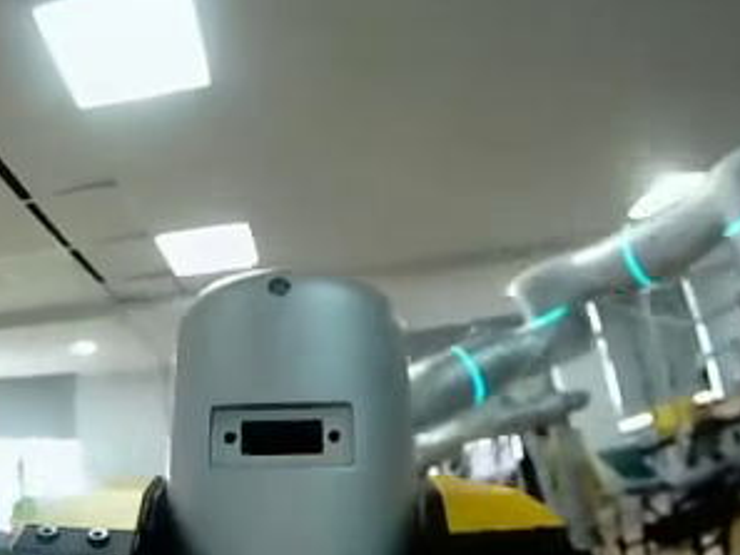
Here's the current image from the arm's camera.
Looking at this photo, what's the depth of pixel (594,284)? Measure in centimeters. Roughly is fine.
About 76 centimeters from the camera.
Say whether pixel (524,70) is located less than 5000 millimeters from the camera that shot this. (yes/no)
yes
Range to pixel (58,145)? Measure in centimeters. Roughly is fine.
Around 212 centimeters.
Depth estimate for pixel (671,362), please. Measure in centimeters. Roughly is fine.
That's 435 centimeters.
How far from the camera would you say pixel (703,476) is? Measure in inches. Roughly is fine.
That's 69 inches.
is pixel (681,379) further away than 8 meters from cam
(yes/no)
no
